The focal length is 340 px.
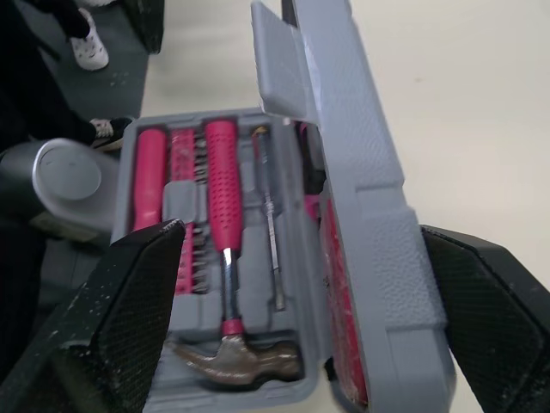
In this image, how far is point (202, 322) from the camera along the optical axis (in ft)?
0.66

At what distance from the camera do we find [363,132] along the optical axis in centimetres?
9.3

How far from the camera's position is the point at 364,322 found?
7.1 cm

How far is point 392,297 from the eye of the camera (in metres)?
0.07

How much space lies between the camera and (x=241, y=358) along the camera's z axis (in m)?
0.19

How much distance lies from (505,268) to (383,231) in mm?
25

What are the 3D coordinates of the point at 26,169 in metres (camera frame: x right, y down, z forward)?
(-0.230, -0.038, 0.309)

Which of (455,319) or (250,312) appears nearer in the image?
(455,319)

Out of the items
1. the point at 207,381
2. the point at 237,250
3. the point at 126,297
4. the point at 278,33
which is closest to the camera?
the point at 126,297

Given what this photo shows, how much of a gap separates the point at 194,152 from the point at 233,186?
0.05m

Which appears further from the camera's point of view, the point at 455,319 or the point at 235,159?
the point at 235,159

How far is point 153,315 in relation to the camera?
0.244 ft

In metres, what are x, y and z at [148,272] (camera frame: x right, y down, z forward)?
(-0.027, 0.013, 0.071)

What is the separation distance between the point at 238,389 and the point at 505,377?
154 mm

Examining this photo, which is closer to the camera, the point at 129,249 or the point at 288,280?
the point at 129,249

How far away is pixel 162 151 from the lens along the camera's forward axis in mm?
252

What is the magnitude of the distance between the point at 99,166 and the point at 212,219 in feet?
0.72

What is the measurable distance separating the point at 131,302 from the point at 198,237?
0.16 m

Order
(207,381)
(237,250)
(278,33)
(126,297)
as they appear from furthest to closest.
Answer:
1. (237,250)
2. (207,381)
3. (278,33)
4. (126,297)

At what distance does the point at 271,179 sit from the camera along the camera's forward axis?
245 mm

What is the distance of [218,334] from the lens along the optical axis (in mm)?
198

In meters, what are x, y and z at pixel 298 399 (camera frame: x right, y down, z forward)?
(0.013, 0.101, 0.180)
